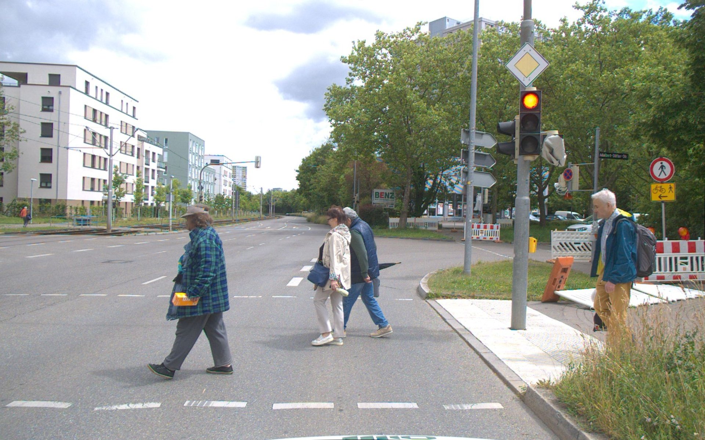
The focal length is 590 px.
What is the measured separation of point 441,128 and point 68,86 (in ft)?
173

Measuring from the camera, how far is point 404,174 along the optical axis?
54.2 metres

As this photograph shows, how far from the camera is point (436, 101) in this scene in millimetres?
44403

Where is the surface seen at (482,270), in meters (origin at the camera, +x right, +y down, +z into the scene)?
(3.25, 1.35, 15.54)

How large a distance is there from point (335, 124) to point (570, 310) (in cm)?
3679

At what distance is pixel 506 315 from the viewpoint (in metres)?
9.09

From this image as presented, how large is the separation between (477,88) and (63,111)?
68.0 m

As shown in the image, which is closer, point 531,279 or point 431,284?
point 431,284

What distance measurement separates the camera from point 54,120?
229 ft

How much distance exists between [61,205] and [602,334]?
2767 inches

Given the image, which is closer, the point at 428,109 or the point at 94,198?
the point at 428,109

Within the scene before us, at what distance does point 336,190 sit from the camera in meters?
65.1

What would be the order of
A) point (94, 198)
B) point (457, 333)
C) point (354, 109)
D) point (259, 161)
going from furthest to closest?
point (94, 198), point (259, 161), point (354, 109), point (457, 333)

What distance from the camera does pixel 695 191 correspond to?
19.3m

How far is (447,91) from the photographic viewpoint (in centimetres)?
4728

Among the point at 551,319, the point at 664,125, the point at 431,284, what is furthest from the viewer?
the point at 664,125

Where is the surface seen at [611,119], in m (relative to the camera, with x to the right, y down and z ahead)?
(14.80, -5.39, 34.62)

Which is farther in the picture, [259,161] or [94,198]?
[94,198]

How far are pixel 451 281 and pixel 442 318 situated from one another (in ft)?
11.8

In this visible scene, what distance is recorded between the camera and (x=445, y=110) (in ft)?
138

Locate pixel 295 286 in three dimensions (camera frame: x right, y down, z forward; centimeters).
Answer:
(-130, 139, 1227)

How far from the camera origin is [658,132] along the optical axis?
53.6ft

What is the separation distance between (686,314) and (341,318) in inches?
147
